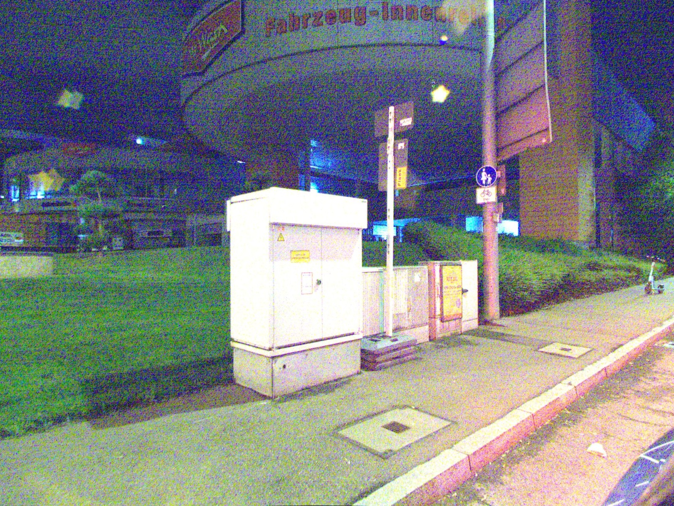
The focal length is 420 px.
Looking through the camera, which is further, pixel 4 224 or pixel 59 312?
pixel 4 224

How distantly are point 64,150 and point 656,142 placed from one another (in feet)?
184

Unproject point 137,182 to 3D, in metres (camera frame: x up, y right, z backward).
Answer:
(9.55, -28.32, -57.93)

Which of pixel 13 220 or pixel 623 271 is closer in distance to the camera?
pixel 623 271

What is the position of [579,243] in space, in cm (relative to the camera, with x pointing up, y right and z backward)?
(50, 1285, -2289)

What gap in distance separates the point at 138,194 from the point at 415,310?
48186 mm

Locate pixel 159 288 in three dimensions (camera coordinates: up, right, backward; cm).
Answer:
(-61, -314, -723)

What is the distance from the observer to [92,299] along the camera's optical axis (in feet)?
19.3

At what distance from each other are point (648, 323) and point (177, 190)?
48.7 metres

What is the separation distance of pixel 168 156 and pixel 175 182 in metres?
11.5

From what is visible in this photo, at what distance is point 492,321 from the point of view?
8035mm

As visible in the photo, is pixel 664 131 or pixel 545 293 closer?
pixel 545 293

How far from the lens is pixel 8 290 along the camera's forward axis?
18.1ft

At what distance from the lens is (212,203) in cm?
5189

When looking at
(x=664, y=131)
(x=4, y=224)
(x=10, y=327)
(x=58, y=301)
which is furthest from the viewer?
(x=4, y=224)

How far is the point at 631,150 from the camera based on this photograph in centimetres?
4140

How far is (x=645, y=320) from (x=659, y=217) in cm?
2615

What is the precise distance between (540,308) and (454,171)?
4593 cm

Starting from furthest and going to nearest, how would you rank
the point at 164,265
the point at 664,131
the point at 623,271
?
the point at 664,131 → the point at 623,271 → the point at 164,265

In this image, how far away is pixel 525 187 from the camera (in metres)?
26.5

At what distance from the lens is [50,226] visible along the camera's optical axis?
181ft

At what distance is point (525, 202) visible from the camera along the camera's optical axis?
26.5 metres

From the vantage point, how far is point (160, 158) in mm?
48123
